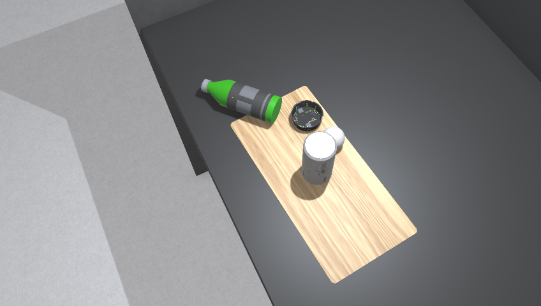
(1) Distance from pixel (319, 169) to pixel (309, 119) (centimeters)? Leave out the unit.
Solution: 17.9
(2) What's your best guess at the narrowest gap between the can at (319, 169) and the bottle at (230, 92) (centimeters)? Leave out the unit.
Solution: 11.4
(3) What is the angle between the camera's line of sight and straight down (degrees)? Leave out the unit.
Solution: 27
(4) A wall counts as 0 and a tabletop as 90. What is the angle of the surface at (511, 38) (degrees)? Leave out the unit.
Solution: 0
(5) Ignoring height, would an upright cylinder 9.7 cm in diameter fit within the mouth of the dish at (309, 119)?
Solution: No
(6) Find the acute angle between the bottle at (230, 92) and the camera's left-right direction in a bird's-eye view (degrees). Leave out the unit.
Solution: 24
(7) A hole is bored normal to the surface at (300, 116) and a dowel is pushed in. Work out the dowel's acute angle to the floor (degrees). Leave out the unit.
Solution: 90
